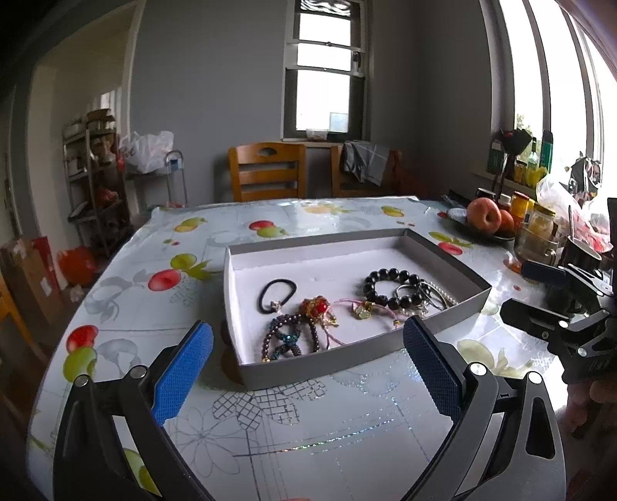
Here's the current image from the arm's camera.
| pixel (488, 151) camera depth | 81.6 centimetres |
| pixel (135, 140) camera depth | 81.0 centimetres |
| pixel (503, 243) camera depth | 43.9 centimetres |
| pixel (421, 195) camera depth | 131.7 centimetres |
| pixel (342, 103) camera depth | 128.6 centimetres |
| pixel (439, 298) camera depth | 27.1 centimetres |
